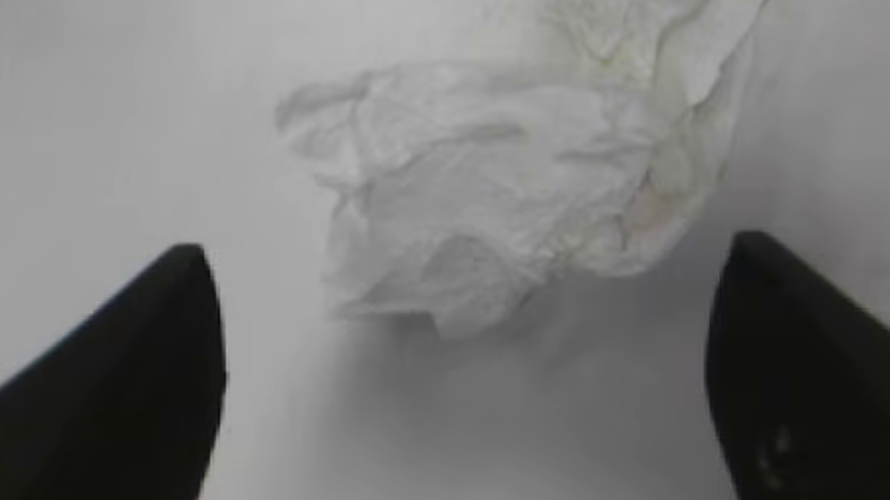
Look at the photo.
Does the wad seen at (534, 165) sit on the left-hand side of the gripper in this picture? Answer: No
Would a 1 in advance of the TCP along its approach vector fall short of the wad seen at (534, 165)? Answer: Yes
